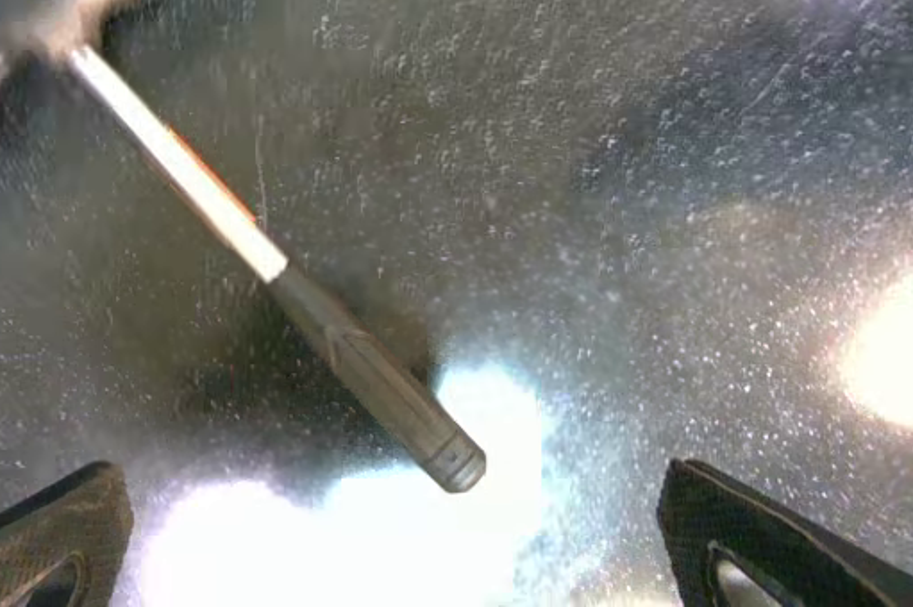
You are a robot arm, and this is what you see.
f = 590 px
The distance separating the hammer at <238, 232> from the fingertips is 3.7 inches.
